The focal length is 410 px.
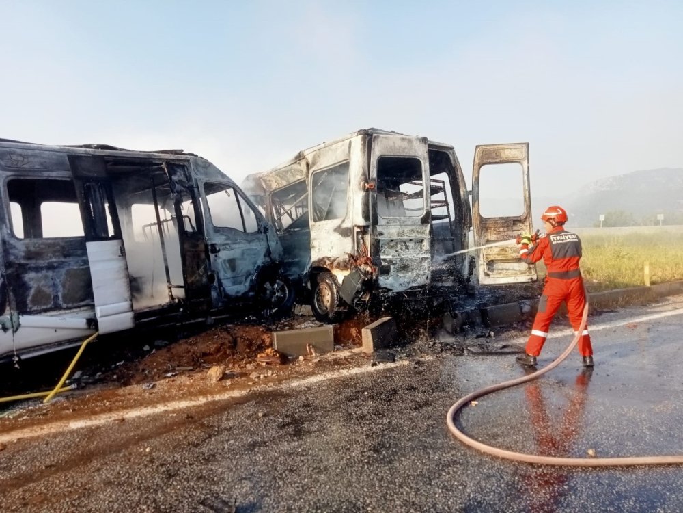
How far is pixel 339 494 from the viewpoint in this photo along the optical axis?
2115 millimetres

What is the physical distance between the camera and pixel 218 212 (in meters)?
6.21

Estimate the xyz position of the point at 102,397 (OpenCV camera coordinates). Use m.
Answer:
(-2.22, 1.30, 3.79)

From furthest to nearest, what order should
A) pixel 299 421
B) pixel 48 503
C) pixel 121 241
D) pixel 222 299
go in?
pixel 222 299, pixel 121 241, pixel 299 421, pixel 48 503

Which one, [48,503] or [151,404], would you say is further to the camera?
[151,404]

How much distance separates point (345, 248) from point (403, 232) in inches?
30.8

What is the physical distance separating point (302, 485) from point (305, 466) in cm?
19

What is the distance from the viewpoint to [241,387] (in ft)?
12.7

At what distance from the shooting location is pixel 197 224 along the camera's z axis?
5.71 metres

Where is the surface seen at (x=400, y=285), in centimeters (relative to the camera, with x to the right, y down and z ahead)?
(77, 38, 532)

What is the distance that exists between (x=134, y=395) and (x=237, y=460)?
182cm

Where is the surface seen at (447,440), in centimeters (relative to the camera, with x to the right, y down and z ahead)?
(69, 120, 267)

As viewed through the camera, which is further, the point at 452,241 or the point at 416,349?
the point at 452,241

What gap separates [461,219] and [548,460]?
4582 millimetres

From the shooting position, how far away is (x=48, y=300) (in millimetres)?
4230

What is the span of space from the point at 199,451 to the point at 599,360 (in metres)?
4.04

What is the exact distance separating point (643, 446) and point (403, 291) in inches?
122

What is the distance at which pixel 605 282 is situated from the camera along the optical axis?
8.61m

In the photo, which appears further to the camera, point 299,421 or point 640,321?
point 640,321

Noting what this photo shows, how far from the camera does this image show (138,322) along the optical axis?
16.4 feet

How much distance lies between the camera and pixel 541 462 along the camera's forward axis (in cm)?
234

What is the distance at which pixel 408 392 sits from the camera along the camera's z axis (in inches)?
141

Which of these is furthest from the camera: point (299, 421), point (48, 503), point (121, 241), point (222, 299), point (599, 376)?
point (222, 299)
